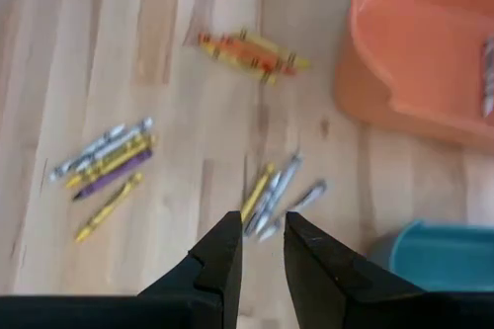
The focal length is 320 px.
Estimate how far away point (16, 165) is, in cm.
33.5
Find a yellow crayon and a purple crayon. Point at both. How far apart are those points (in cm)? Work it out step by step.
Yellow crayon: at (98, 217), depth ≈ 32.2 cm
Purple crayon: at (137, 159), depth ≈ 33.3 cm
Offset across the image ≈ 6.9 cm
Depth offset = 33.3 − 32.2 = 1.1 cm
Distance = √(offset across the image² + depth offset²) = √(6.9² + 1.1²) = 7.0 cm
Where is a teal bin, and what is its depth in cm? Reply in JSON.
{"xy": [450, 257], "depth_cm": 31.6}
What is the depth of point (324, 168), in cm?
33.5
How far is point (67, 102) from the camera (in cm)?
34.7
